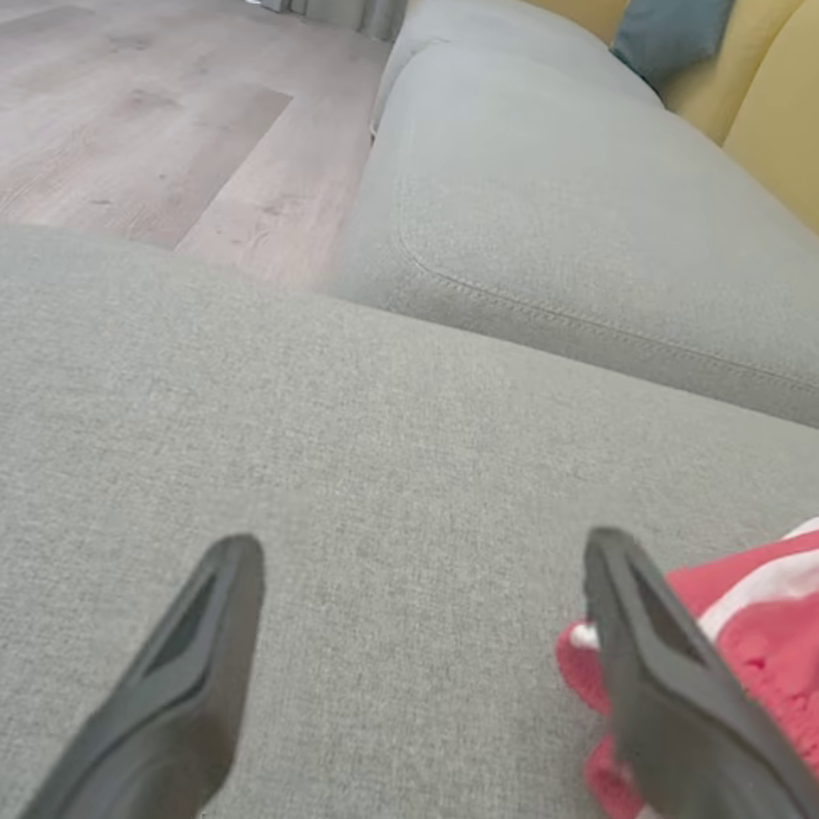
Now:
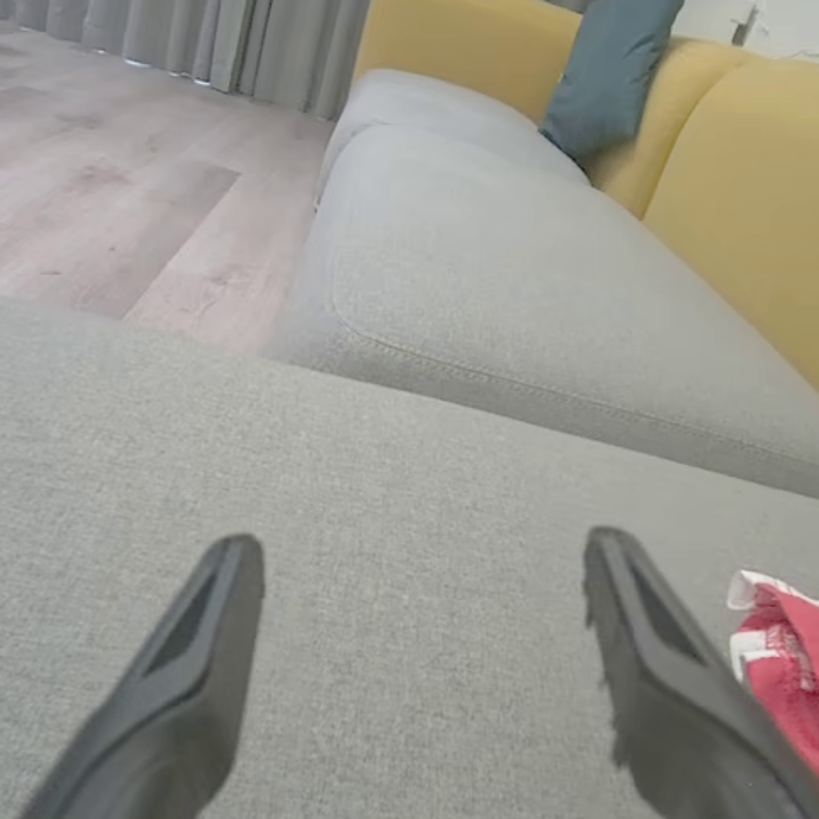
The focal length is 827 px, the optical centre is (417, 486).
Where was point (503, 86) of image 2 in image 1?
[571, 2]
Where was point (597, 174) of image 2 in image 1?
[672, 96]
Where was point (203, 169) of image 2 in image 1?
[254, 92]
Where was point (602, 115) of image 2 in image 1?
[680, 32]
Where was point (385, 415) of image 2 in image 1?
[467, 364]
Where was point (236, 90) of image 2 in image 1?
[288, 9]
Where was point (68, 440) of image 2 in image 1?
[121, 392]
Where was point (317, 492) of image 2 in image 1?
[400, 456]
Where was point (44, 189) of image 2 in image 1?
[93, 113]
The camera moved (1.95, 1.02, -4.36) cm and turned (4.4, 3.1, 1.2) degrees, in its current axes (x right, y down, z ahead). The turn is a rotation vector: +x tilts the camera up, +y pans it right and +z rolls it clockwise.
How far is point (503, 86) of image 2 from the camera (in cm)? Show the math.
Match in image 1: (571, 2)
Lens distortion: small
With the camera's turn undone = (571, 2) rotated by (-4.4, -3.1, -1.2) degrees = (511, 85)
Parallax in x = 511 − 503 = 8 px, too small to triangulate
Depth by eye ≈ 270.4 cm
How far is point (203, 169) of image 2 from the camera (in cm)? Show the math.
Match in image 1: (254, 92)
Lens distortion: small
With the camera's turn undone = (254, 92) rotated by (-4.4, -3.1, -1.2) degrees = (206, 167)
Parallax in x = 206 − 203 = 3 px, too small to triangulate
Depth by eye ≈ 224.6 cm
